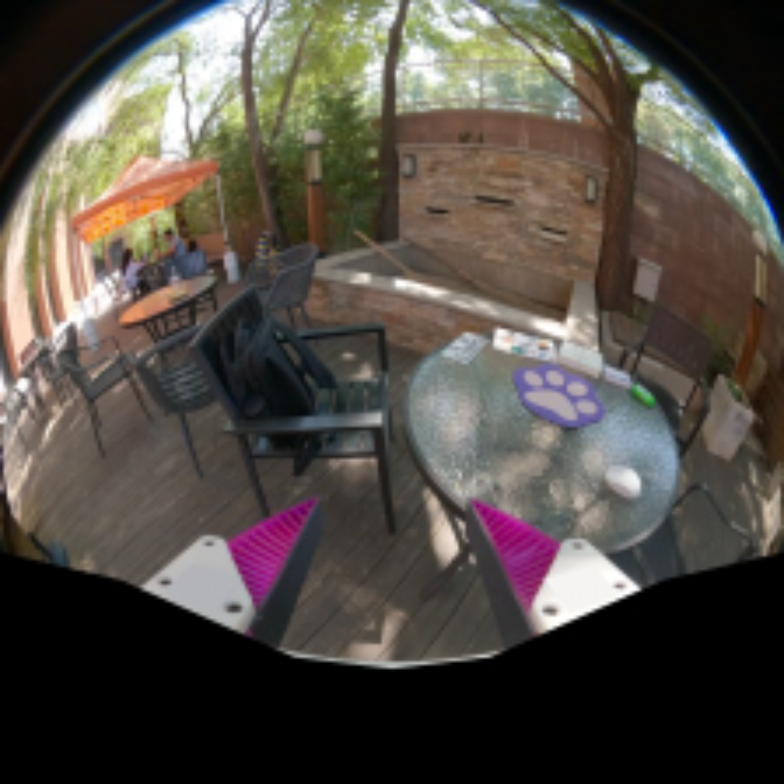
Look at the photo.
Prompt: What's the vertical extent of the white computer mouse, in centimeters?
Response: roughly 3.3 cm

